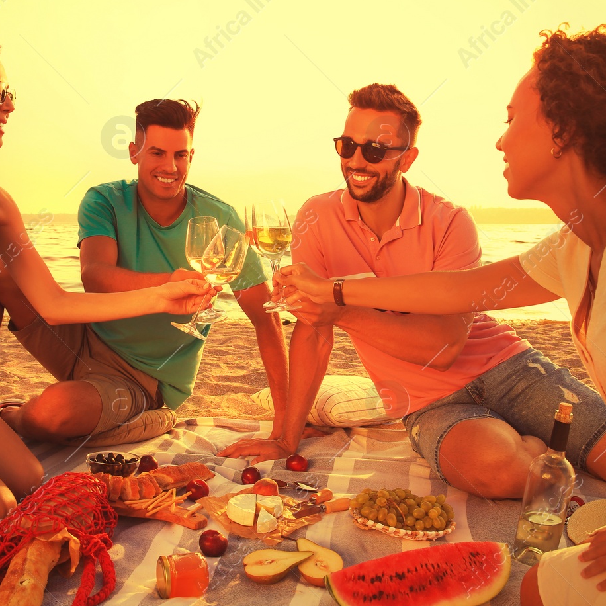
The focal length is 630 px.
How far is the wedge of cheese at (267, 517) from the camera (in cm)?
284.6
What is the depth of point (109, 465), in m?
3.467
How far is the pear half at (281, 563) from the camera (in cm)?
255.3
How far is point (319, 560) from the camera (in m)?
2.590
